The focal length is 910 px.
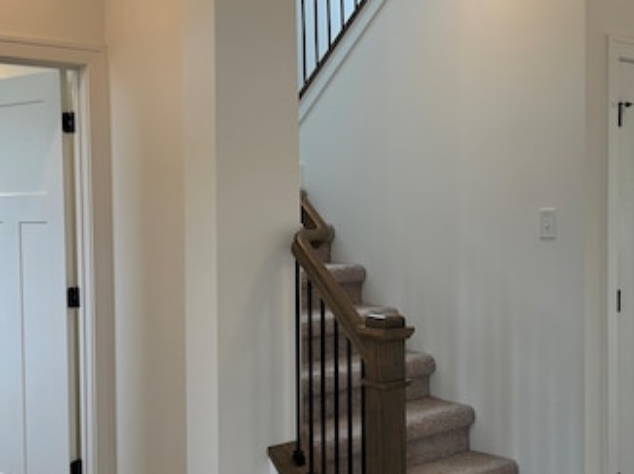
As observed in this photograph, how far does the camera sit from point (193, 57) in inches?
119

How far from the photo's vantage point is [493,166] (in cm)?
375

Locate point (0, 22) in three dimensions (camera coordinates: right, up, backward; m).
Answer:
(-1.25, 0.85, -3.65)

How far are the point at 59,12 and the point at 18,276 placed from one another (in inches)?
47.1

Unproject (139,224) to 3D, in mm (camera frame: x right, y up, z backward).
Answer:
(-726, 52, -3746)

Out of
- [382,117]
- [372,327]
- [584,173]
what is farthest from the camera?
[382,117]

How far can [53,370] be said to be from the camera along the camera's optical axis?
4.00 metres

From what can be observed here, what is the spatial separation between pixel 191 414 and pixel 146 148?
115 centimetres

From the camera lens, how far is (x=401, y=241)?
4188mm

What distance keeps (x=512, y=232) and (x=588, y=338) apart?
53cm

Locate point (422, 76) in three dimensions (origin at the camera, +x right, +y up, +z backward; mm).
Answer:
(474, 715, -4041)

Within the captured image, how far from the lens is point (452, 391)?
3.99 meters

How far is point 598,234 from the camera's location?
350 cm

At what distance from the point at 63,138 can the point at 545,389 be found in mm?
2261

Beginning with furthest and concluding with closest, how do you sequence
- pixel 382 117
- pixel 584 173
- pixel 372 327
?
pixel 382 117 → pixel 584 173 → pixel 372 327

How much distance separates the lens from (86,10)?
12.7ft

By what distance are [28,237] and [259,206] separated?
151 cm

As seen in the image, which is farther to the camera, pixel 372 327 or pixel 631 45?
pixel 631 45

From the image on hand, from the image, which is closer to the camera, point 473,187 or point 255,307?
point 255,307

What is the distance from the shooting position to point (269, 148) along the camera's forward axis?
10.1 ft

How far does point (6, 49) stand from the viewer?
11.9 feet

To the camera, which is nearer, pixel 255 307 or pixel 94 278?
pixel 255 307

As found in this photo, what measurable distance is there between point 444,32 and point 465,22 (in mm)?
123
